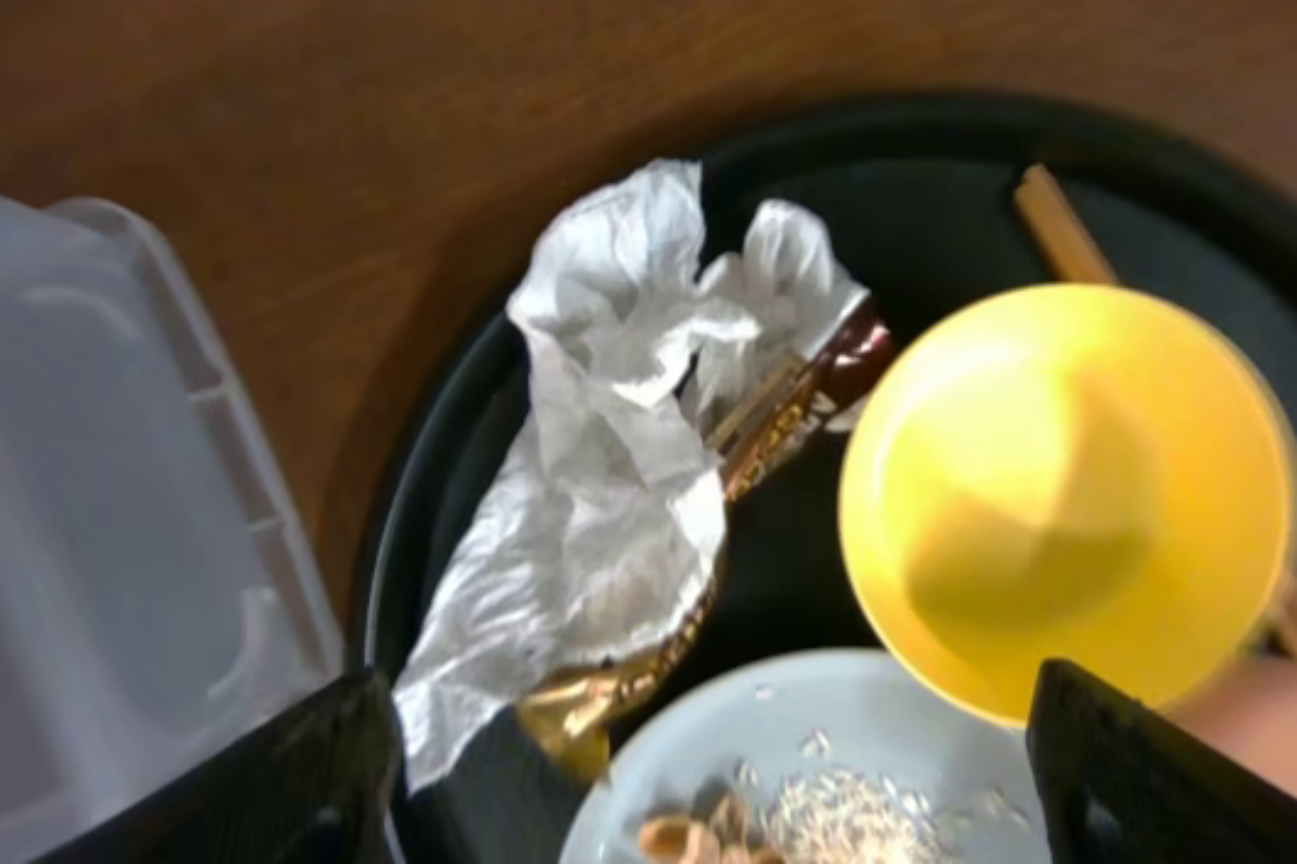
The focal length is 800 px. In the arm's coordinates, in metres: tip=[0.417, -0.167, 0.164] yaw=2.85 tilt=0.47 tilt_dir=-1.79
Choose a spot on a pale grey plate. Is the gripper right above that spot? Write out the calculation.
Pale grey plate: pixel (752, 720)
Where the gripper would land: (736, 535)
Error right in the image ≈ 0.005 m
Error up in the image ≈ -0.060 m
Image right, in the arm's axes = (cos(yaw), sin(yaw)) = (cos(2.85), sin(2.85)) = (-0.958, 0.287)
Image up, in the arm's axes = (-sin(yaw), cos(yaw)) = (-0.287, -0.958)
Move = error right × image right + error up × image up = 0.005 × (-0.958, 0.287) + (-0.060) × (-0.287, -0.958) = (0.012, 0.059) m
Goal = tip + move = (0.417, -0.167) + (0.012, 0.059) = (0.429, -0.108) m
Distance to move = √(0.012² + 0.059²) = 0.060 m
Lined up (within 0.02 m)? 0.060 ≥ 0.02, so no
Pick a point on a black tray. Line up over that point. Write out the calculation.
Black tray: pixel (899, 165)
Where the gripper would land: (736, 535)
Error right in the image ≈ 0.051 m
Error up in the image ≈ 0.119 m
Image right, in the arm's axes = (cos(yaw), sin(yaw)) = (cos(2.85), sin(2.85)) = (-0.958, 0.287)
Image up, in the arm's axes = (-sin(yaw), cos(yaw)) = (-0.287, -0.958)
Move = error right × image right + error up × image up = 0.051 × (-0.958, 0.287) + 0.119 × (-0.287, -0.958) = (-0.083, -0.099) m
Goal = tip + move = (0.417, -0.167) + (-0.083, -0.099) = (0.334, -0.266) m
Distance to move = √((-0.083)² + (-0.099)²) = 0.129 m
Lined up before moving (within 0.02 m)? 0.129 ≥ 0.02, so no
